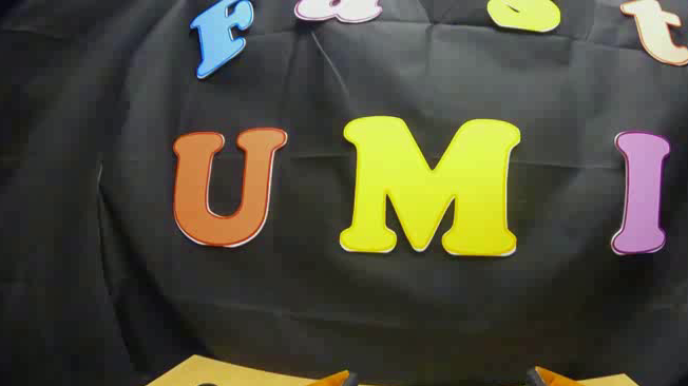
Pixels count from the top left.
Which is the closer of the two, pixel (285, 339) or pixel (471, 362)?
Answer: pixel (471, 362)
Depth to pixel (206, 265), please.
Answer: 0.719 m
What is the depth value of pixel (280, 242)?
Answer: 0.679 m
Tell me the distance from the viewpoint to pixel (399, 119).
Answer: 0.640 m
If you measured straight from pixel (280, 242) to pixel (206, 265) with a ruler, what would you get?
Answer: 0.209 m
